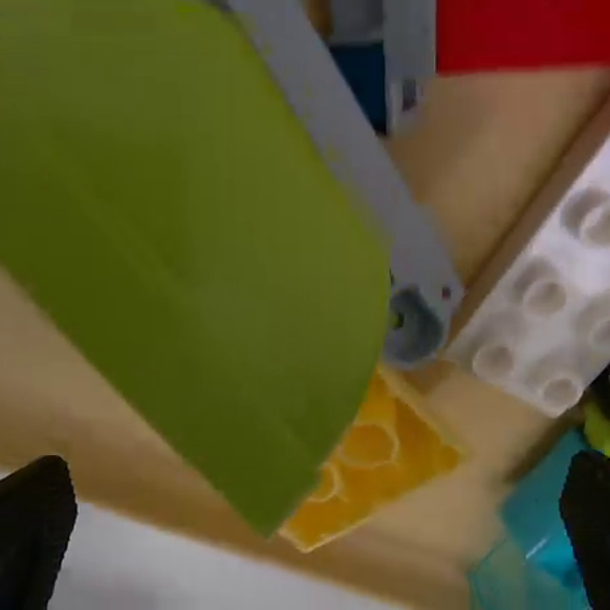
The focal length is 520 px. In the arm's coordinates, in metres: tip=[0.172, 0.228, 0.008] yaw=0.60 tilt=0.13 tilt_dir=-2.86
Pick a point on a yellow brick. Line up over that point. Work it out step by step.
Yellow brick: pixel (373, 466)
Going straight down, the gripper lands at: (337, 373)
Offset right in the image ~ 0.010 m
Offset up in the image ~ -0.013 m
Image right, in the arm's axes = (cos(yaw), sin(yaw)) = (cos(0.60), sin(0.60)) = (0.825, 0.565)
Image up, in the arm's axes = (-sin(yaw), cos(yaw)) = (-0.565, 0.825)
Move = offset right * image right + offset up * image up = 0.010 * (0.825, 0.565) + (-0.013) * (-0.565, 0.825) = (0.016, -0.005) m
New position = tip + move = (0.172, 0.228) + (0.016, -0.005) = (0.188, 0.223) m
Distance to move = sqrt(0.016**2 + (-0.005)**2) = 0.017 m
Lined up before moving (within 0.02 m)? 0.017 < 0.02, so yes
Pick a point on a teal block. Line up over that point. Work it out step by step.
Teal block: pixel (533, 527)
Going straight down, the gripper lands at: (337, 373)
Offset right in the image ~ 0.050 m
Offset up in the image ~ -0.035 m
Image right, in the arm's axes = (cos(yaw), sin(yaw)) = (cos(0.60), sin(0.60)) = (0.825, 0.565)
Image up, in the arm's axes = (-sin(yaw), cos(yaw)) = (-0.565, 0.825)
Move = offset right * image right + offset up * image up = 0.050 * (0.825, 0.565) + (-0.035) * (-0.565, 0.825) = (0.061, -0.001) m
New position = tip + move = (0.172, 0.228) + (0.061, -0.001) = (0.233, 0.227) m
Distance to move = sqrt(0.061**2 + (-0.001)**2) = 0.061 m
Lined up before moving (within 0.02 m)? 0.061 >= 0.02, so no
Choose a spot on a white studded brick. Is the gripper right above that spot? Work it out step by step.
White studded brick: pixel (599, 220)
Going straight down, the gripper lands at: (337, 373)
Offset right in the image ~ 0.049 m
Offset up in the image ~ 0.043 m
Image right, in the arm's axes = (cos(yaw), sin(yaw)) = (cos(0.60), sin(0.60)) = (0.825, 0.565)
Image up, in the arm's axes = (-sin(yaw), cos(yaw)) = (-0.565, 0.825)
Move = offset right * image right + offset up * image up = 0.049 * (0.825, 0.565) + 0.043 * (-0.565, 0.825) = (0.016, 0.063) m
New position = tip + move = (0.172, 0.228) + (0.016, 0.063) = (0.188, 0.291) m
Distance to move = sqrt(0.016**2 + 0.063**2) = 0.065 m
Lined up (within 0.02 m)? 0.065 >= 0.02, so no
